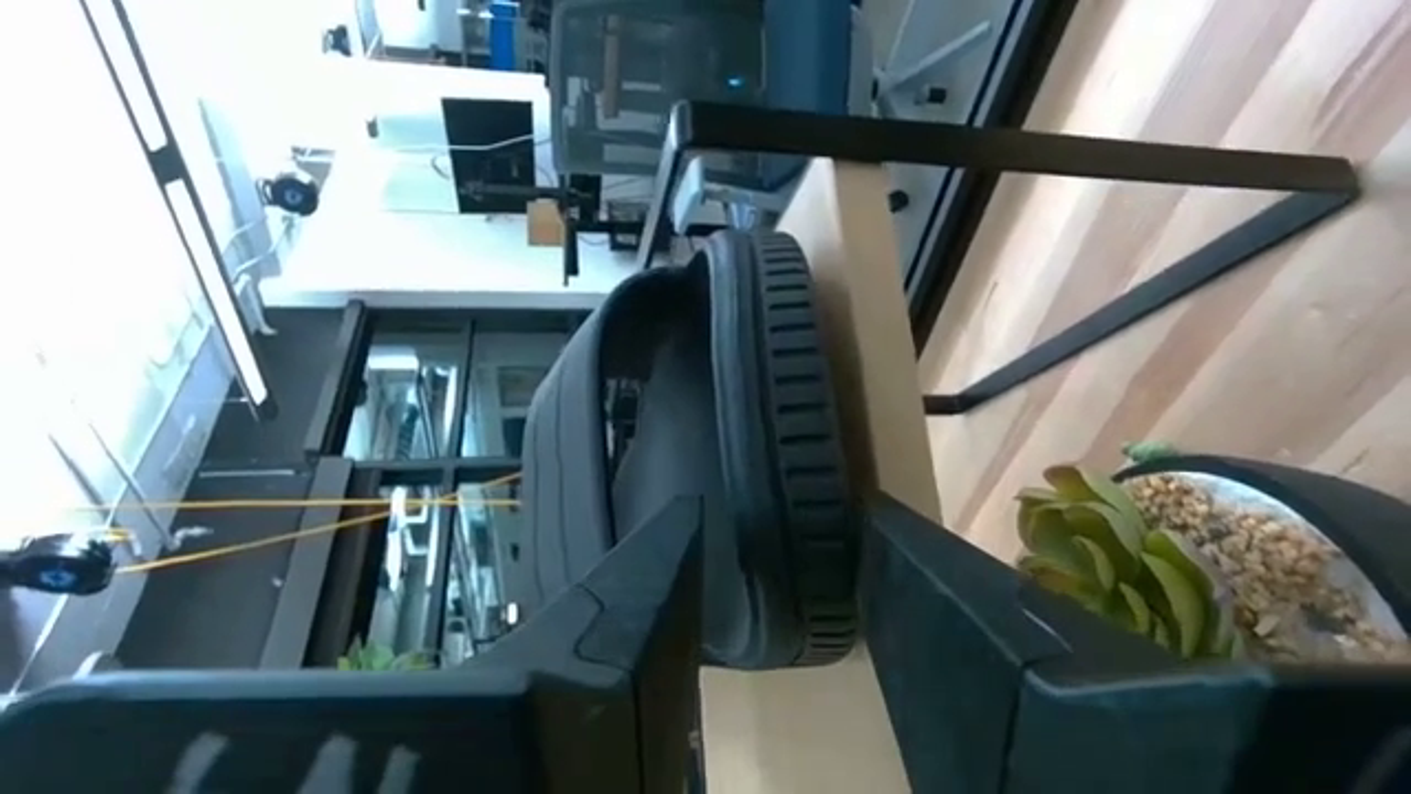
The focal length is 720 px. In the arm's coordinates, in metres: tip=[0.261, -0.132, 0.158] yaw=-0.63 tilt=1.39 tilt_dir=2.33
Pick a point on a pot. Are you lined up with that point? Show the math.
Pot: at (1257, 550)
Going straight down, the gripper lands at: (788, 518)
Offset right in the image ≈ -0.019 m, after correcting for the viewing angle (in raw pixels, the point is right of the landing spot)
Offset up in the image ≈ -0.022 m
Image right, in the arm's axes = (cos(yaw), sin(yaw)) = (cos(-0.63), sin(-0.63)) = (0.808, -0.589)
Image up, in the arm's axes = (-sin(yaw), cos(yaw)) = (0.589, 0.808)
Move = offset right * image right + offset up * image up = -0.019 * (0.808, -0.589) + (-0.022) * (0.589, 0.808) = (-0.028, -0.007) m
Target = tip + move = (0.261, -0.132) + (-0.028, -0.007) = (0.233, -0.139) m
Distance to move = sqrt((-0.028)^2 + (-0.007)^2) = 0.029 m
Lined up (within 0.02 m)? 0.029 >= 0.02, so no
